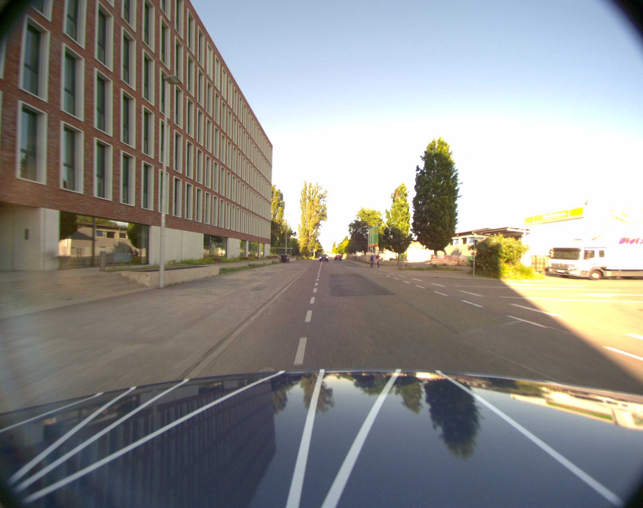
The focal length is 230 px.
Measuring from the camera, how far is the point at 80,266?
13098 mm

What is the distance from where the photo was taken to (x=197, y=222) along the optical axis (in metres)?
19.9

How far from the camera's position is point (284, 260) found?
36707 millimetres

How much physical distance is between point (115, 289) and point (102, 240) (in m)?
11.5

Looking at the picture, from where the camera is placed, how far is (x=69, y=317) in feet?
18.3

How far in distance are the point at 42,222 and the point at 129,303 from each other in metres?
6.49

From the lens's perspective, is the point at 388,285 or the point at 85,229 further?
the point at 85,229

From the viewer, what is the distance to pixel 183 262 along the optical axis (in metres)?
15.6

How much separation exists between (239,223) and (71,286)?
2130 cm

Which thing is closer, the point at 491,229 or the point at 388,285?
the point at 388,285

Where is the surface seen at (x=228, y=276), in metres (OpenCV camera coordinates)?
(-6.35, 1.35, 15.16)

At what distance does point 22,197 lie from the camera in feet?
28.4

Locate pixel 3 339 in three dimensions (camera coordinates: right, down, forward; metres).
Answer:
(-5.92, 1.53, 4.19)

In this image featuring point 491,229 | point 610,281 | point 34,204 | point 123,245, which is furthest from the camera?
point 491,229

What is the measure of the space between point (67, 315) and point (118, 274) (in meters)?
4.88

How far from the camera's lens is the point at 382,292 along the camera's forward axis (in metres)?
9.67

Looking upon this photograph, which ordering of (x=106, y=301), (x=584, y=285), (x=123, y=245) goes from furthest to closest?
1. (x=584, y=285)
2. (x=123, y=245)
3. (x=106, y=301)

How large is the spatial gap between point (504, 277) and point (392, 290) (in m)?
12.4

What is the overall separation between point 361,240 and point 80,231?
1715 inches

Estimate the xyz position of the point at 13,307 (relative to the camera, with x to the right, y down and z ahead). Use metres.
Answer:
(-7.88, 1.31, 5.76)

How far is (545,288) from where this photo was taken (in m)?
14.2

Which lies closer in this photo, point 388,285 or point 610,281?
point 388,285

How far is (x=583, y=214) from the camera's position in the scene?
2542 cm
